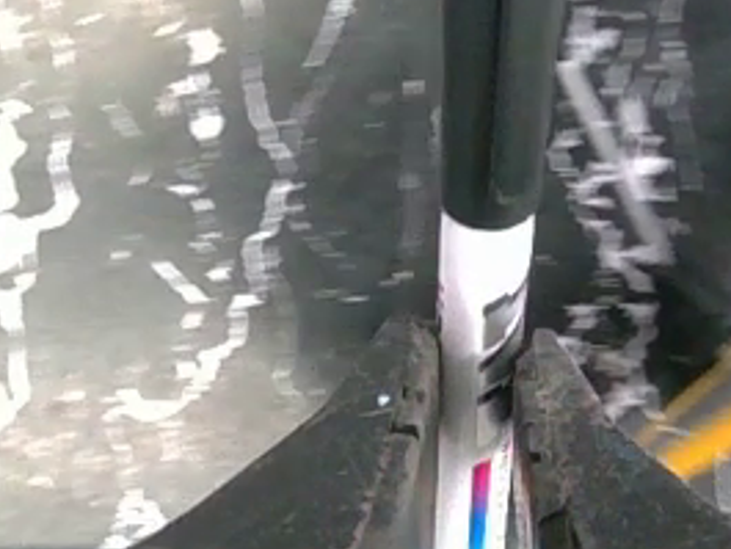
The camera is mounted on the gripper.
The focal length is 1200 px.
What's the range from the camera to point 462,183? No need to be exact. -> Roughly 12 cm.
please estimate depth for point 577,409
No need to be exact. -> Roughly 11 cm.
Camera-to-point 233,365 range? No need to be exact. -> Roughly 35 cm.
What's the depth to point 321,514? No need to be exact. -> Roughly 9 cm.
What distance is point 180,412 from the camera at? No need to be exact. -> Roughly 35 cm.
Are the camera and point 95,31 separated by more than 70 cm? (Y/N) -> N.
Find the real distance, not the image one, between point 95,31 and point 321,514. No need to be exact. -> Roughly 26 cm.
